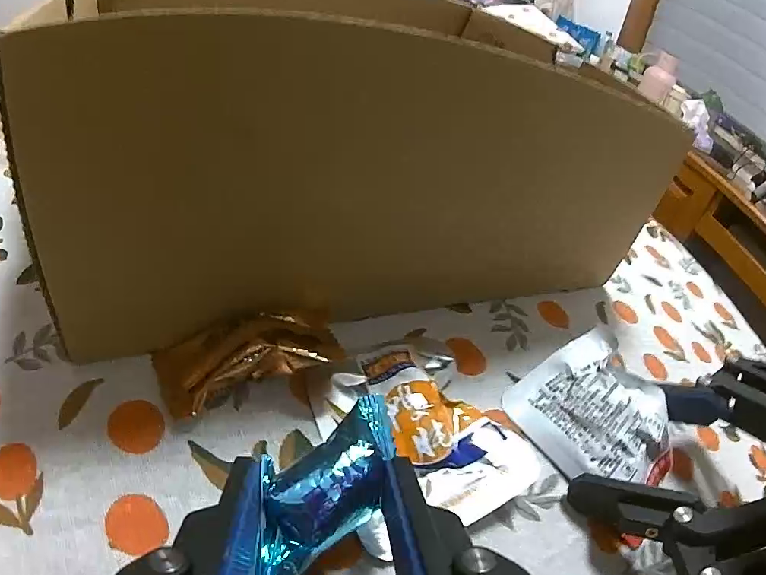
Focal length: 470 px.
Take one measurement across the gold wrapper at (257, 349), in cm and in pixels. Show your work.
Real span ≈ 6.5 cm
Edge pixels: (160, 387), (326, 323)
Span in the image = √((326 - 160)² + (387 - 323)²) = 178 px
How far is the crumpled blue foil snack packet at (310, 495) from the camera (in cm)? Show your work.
Real span ≈ 2.3 cm
Edge pixels: (287, 468), (345, 536)
Span in the image = √((345 - 287)² + (536 - 468)²) = 89 px
Depth = focal length · real span / span in the image = 470 · 2.3 / 89 = 12.1 cm
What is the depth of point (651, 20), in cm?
118.2
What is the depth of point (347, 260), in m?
0.168
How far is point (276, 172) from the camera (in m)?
0.127
